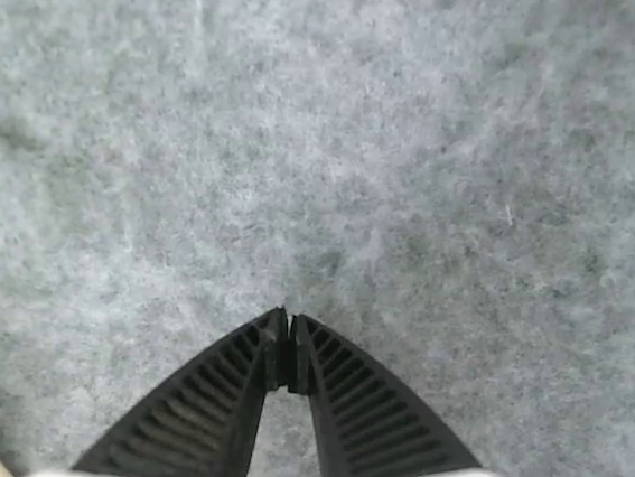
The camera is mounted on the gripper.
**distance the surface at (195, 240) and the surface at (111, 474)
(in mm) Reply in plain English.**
Around 63 mm.

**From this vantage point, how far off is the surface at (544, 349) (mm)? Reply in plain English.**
The camera is 133 mm from the surface at (544, 349).

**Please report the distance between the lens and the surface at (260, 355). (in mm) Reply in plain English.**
About 110 mm from the camera.

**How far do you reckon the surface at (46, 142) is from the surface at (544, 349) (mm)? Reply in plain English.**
That's roughly 139 mm.

